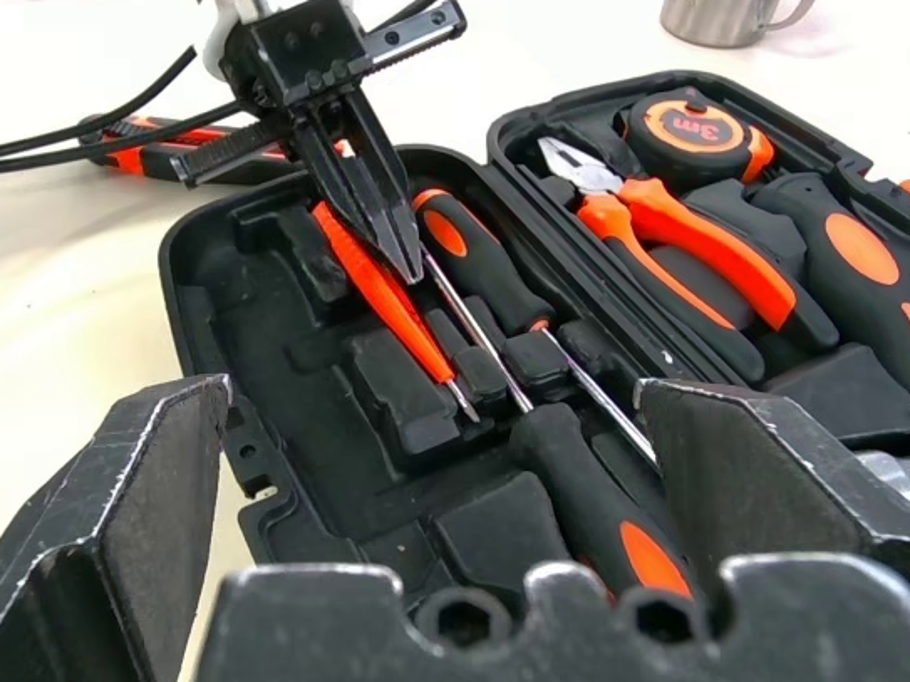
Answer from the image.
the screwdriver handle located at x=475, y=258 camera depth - 25.5 centimeters
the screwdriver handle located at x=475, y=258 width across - 2.3 centimeters
